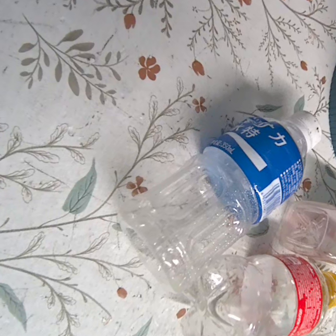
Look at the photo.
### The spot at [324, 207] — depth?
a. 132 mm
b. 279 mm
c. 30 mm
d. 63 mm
b. 279 mm

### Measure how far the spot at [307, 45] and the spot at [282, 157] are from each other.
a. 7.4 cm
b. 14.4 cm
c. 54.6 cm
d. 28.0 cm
b. 14.4 cm

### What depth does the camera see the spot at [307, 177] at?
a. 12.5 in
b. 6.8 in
a. 12.5 in

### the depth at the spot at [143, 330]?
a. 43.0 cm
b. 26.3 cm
b. 26.3 cm

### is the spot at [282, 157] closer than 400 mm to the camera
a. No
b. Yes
b. Yes

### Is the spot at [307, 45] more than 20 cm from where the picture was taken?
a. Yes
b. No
a. Yes

